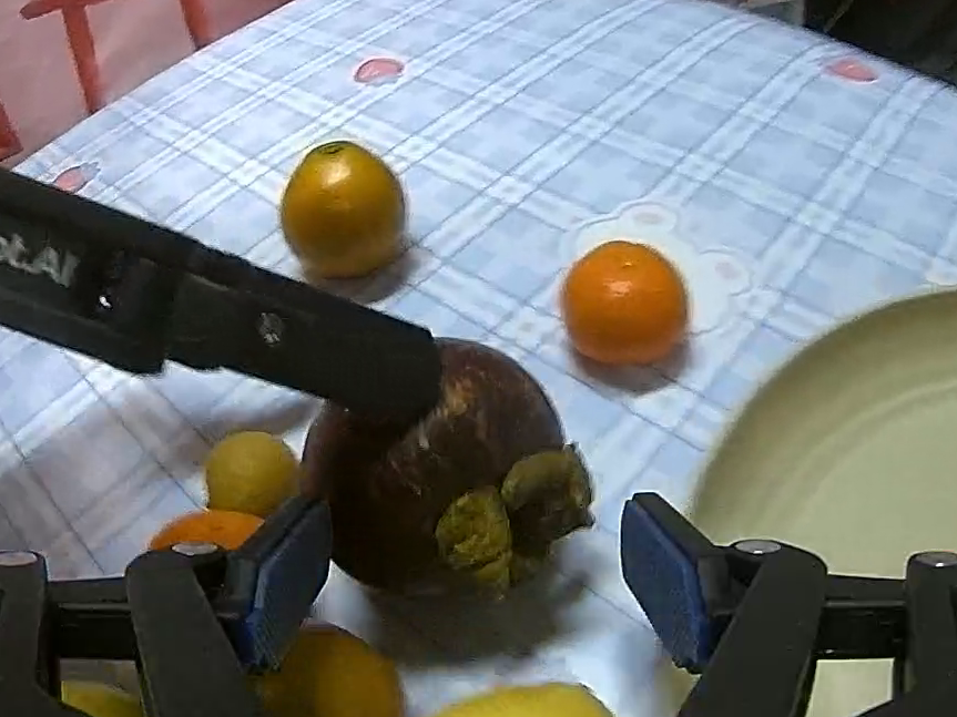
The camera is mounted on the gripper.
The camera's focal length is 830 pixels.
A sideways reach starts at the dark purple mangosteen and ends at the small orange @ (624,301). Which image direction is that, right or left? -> right
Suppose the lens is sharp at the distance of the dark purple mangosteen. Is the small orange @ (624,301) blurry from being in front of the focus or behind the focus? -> behind the focus
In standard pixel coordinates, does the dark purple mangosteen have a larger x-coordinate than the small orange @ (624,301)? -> no
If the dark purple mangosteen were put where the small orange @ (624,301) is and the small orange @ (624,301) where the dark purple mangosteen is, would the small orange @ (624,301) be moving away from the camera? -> no
